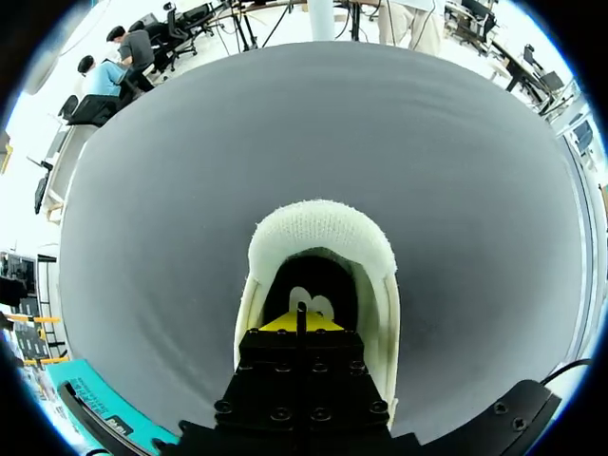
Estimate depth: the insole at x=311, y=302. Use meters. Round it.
0.12 m
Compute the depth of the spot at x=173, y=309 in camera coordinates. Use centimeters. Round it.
17 cm
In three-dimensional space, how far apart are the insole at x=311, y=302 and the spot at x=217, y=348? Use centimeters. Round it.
12 cm
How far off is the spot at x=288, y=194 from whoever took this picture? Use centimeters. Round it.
18 cm
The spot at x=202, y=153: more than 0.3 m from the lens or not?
No
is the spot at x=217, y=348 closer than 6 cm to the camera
No
